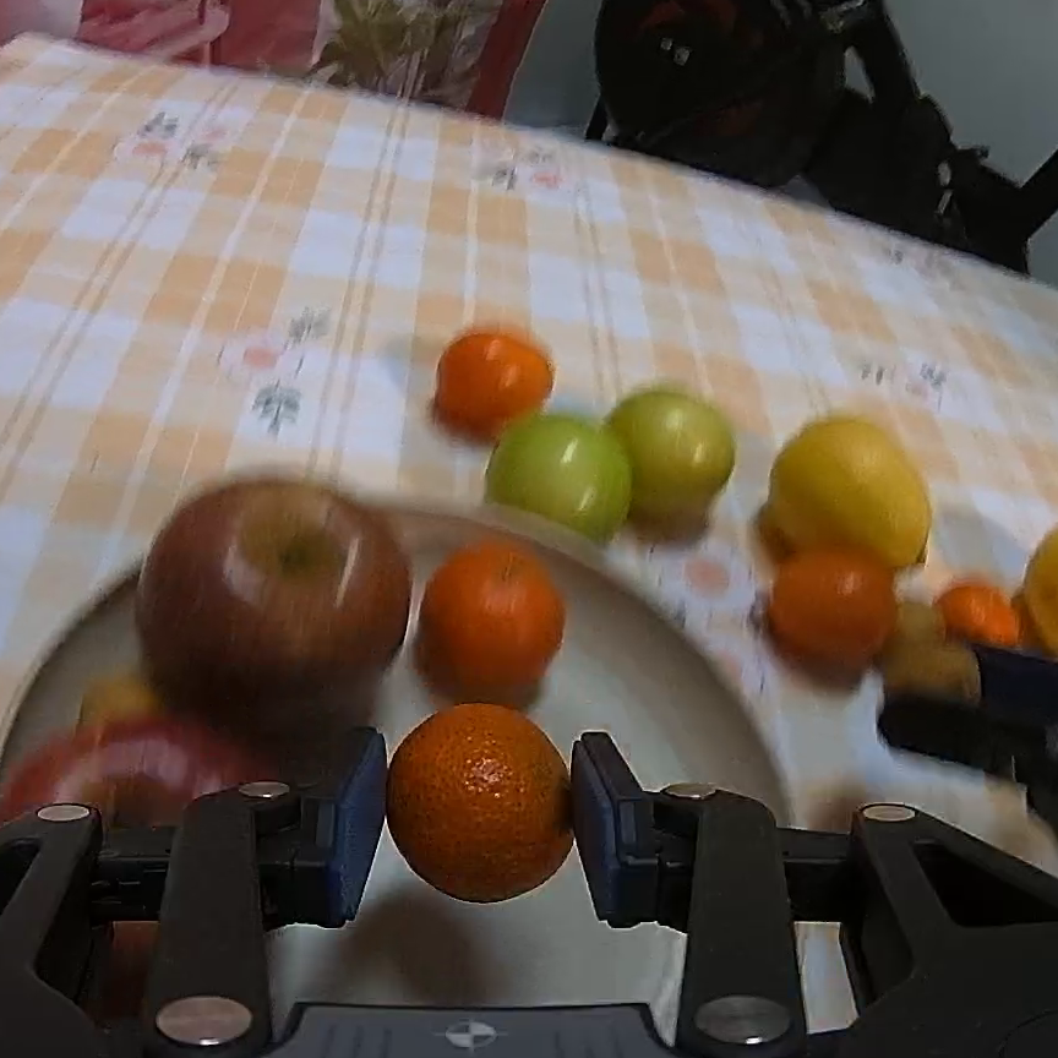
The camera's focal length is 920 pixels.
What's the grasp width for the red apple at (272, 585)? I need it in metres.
0.061 metres or so.
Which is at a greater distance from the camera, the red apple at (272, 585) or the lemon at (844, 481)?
The lemon is the more distant one.
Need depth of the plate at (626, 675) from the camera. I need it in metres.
It's about 0.257 metres away.
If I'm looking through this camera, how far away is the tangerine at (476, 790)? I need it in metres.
Estimated at 0.143 metres.
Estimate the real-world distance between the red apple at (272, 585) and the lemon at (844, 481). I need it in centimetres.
Looks like 19.7 centimetres.
